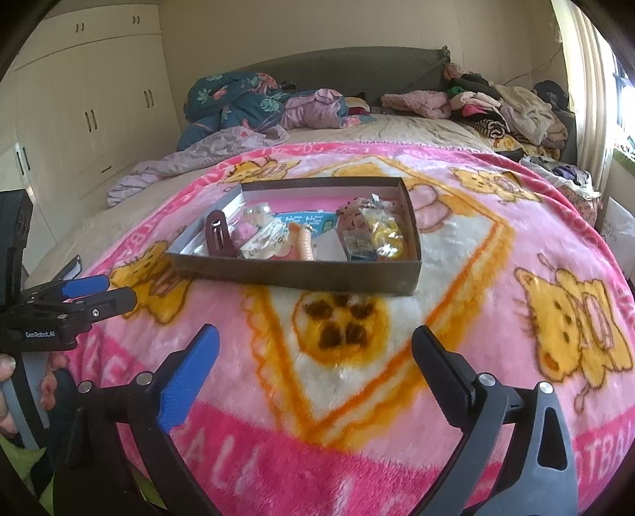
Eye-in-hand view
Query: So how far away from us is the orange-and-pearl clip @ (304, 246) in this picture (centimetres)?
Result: approximately 26.2 cm
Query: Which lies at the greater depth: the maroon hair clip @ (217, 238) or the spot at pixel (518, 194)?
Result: the spot at pixel (518, 194)
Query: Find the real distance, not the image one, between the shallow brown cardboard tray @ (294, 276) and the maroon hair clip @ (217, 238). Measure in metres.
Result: approximately 0.136 m
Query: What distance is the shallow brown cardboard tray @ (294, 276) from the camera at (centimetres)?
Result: approximately 24.3 cm
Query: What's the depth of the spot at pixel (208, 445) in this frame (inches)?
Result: approximately 5.6 in
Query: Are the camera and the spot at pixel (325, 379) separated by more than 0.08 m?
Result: yes
